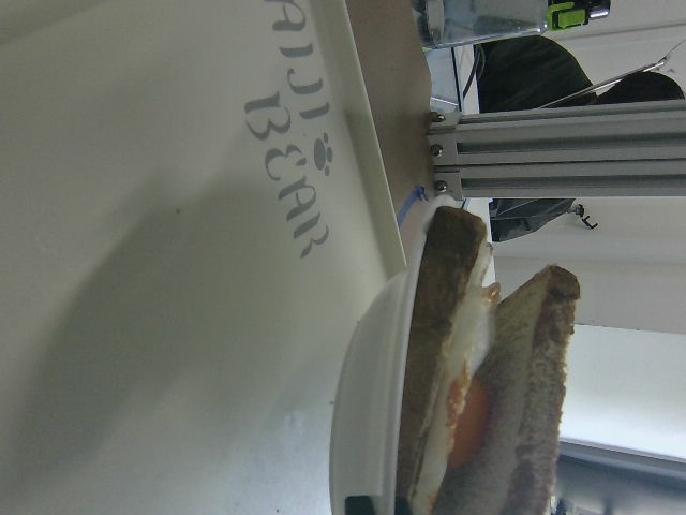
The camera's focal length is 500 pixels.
How far from the camera would you say the spot at <473, 193> is? Reply in plain English.
Somewhere near 409 mm.
Tell me the distance between the spot at <504, 421> and the spot at <397, 269>. Reply in plain English.
I get 182 mm.
Would the spot at <582, 152> be more than 600 mm from the camera in this shot? True or false?
False
